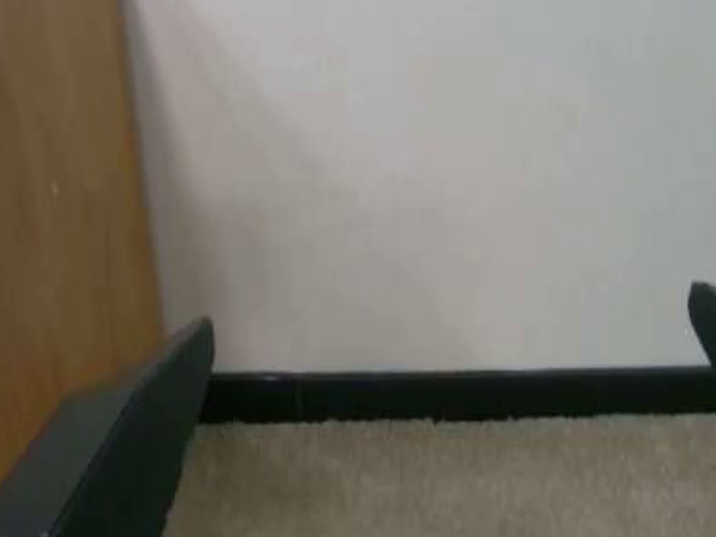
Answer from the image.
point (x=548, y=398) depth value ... 71.3 centimeters
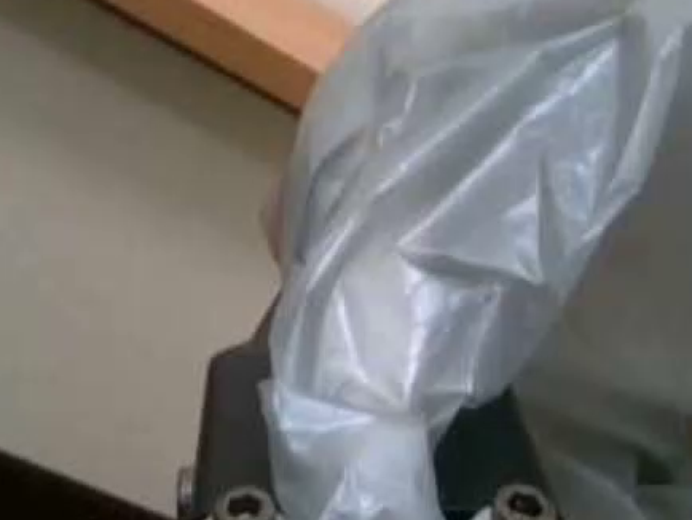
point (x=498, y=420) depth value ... 11.8 centimeters
